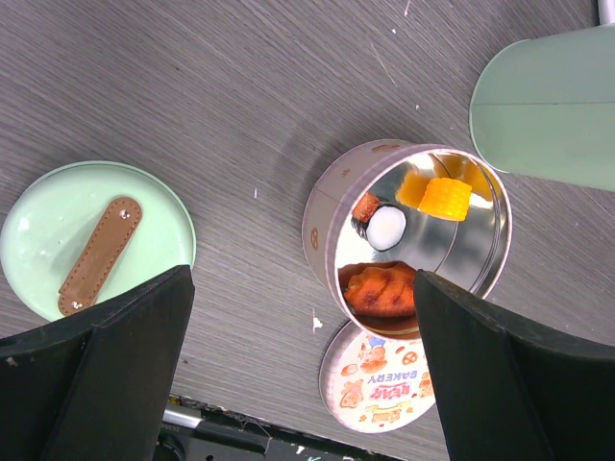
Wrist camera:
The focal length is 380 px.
how far point (234, 57) from point (237, 418)
A) 28.1 centimetres
B) 19.6 centimetres
C) 40.4 centimetres
D) 58.0 centimetres
A
Please give distance of the mint-green lid @ (47, 211) from the round lunch box tin @ (322, 216).
A) 15.9 centimetres
B) 10.6 centimetres
A
How far away does the round lunch box tin @ (322, 216) sit from the point where this was shot?
A) 83.6 centimetres
B) 24.5 centimetres
C) 45.3 centimetres
B
What's the depth to the mint-green lid @ (47, 211)?
A) 20.7 centimetres
B) 11.9 centimetres
C) 6.9 centimetres
D) 4.0 centimetres
A
Farther one, point (451, 362) or point (133, 181)?
A) point (133, 181)
B) point (451, 362)
A
What's the camera depth reading for the green cup @ (548, 106)?
A) 10.9 centimetres
B) 23.8 centimetres
B
Say the depth of point (198, 106).
A) 23.8 centimetres
B) 51.7 centimetres
A
In this image, which is closer: point (313, 421) or point (234, 57)?
A) point (234, 57)
B) point (313, 421)
A
